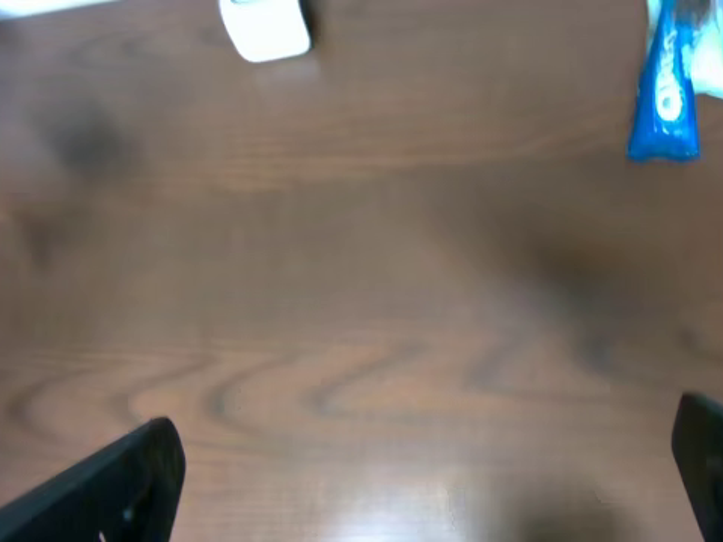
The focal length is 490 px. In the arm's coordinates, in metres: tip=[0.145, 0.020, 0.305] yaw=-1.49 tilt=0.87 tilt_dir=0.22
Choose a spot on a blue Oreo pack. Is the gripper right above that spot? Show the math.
Blue Oreo pack: at (666, 125)
Spot straight below the gripper: (477, 482)
Error right in the picture ≈ 0.183 m
Error up in the picture ≈ 0.291 m
Picture right, in the arm's axes = (cos(yaw), sin(yaw)) = (cos(-1.49), sin(-1.49)) = (0.081, -0.997)
Picture up, in the arm's axes = (-sin(yaw), cos(yaw)) = (0.997, 0.081)
Move = error right × picture right + error up × picture up = 0.183 × (0.081, -0.997) + 0.291 × (0.997, 0.081) = (0.305, -0.159) m
Target = tip + move = (0.145, 0.020) + (0.305, -0.159) = (0.450, -0.139) m
Distance to move = √(0.305² + (-0.159)²) = 0.344 m
Lined up (within 0.02 m)? 0.344 ≥ 0.02, so no
